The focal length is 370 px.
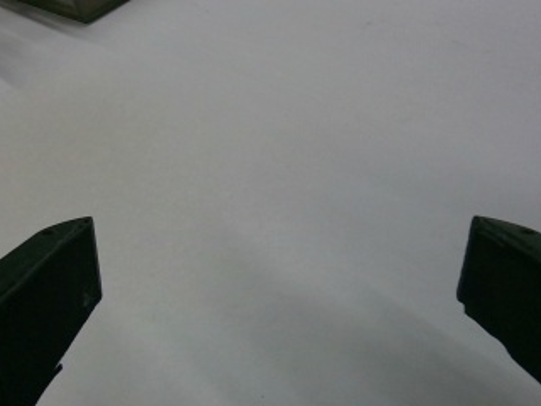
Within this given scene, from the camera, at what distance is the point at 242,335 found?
0.422 ft

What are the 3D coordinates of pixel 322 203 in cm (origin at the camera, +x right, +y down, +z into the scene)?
(2.2, 0.0, 16.1)

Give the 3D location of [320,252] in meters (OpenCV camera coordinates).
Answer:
(0.019, 0.020, 0.146)

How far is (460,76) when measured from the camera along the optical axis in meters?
0.20

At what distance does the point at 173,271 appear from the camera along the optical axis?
14.8 cm

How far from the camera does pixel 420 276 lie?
0.14 meters

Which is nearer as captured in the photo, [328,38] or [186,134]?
[186,134]

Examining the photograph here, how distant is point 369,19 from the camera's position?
0.839 ft

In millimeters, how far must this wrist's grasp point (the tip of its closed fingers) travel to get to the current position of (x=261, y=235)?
43

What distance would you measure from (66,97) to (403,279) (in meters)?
0.24

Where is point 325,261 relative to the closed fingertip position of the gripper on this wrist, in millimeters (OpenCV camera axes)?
(20, 16, 31)

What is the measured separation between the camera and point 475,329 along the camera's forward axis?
122 mm

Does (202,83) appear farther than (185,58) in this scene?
No

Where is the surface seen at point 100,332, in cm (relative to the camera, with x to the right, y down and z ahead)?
(-6.5, 4.9, 13.5)

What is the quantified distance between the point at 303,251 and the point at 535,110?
131 millimetres

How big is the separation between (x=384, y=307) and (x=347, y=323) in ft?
0.05

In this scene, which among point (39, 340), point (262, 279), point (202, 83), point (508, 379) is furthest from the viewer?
point (202, 83)

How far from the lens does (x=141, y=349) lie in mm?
129

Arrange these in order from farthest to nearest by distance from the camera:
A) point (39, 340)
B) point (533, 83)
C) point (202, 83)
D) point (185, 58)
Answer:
1. point (185, 58)
2. point (202, 83)
3. point (533, 83)
4. point (39, 340)

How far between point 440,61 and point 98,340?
22.3 cm

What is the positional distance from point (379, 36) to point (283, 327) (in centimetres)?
19.8

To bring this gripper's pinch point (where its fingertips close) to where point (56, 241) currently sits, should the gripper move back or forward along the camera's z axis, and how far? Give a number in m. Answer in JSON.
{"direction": "back", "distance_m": 0.041}

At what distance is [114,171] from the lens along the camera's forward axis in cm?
19.1

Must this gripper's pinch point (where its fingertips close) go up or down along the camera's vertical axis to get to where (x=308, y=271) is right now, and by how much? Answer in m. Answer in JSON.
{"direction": "down", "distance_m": 0.020}

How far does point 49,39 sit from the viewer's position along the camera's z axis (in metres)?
0.31

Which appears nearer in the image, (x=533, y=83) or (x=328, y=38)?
(x=533, y=83)

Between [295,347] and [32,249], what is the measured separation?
0.285 ft
